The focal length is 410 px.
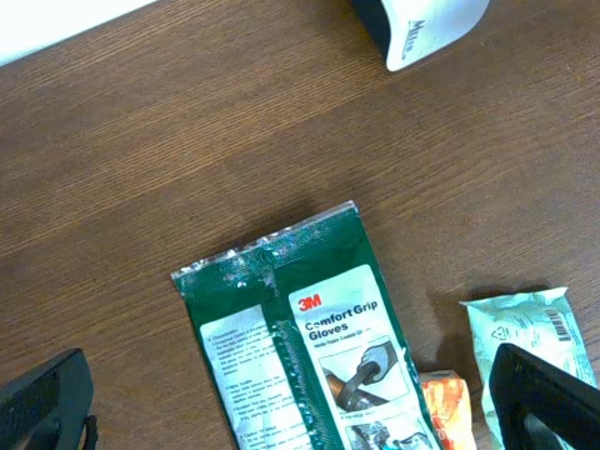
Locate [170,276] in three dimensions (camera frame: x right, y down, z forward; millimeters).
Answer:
(-97, 39, 303)

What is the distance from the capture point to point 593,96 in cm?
32.9

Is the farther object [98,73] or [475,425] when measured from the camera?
[98,73]

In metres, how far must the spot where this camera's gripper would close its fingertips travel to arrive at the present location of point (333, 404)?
0.19

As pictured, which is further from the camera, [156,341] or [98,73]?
[98,73]

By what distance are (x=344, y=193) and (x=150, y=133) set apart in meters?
0.16

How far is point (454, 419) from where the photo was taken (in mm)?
268

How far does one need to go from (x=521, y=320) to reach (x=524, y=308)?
14 millimetres

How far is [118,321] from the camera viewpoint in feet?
0.98

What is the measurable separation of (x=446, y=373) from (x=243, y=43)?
0.973 ft

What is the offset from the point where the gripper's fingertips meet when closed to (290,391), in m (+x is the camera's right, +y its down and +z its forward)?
(-0.004, 0.078, 0.177)

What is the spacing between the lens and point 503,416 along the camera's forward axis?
0.09 meters

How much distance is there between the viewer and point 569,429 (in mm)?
69

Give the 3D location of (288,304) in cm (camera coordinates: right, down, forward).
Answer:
(-0.8, 5.4, 27.7)

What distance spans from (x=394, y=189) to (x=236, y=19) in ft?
0.62

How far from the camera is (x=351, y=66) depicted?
0.33 meters

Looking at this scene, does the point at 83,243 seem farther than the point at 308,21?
No

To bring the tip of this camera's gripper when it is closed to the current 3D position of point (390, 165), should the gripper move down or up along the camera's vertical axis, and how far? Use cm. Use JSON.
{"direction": "up", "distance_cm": 8.0}

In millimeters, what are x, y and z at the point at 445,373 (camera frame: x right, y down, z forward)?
(102, 103, 283)

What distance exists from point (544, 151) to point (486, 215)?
0.07m

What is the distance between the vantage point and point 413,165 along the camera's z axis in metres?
0.32

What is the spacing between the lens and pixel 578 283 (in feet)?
1.01

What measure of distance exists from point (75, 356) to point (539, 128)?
35.4 cm

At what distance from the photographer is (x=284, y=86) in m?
0.33

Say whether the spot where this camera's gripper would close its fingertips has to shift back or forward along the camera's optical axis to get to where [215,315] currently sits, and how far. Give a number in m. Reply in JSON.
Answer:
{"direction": "forward", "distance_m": 0.190}
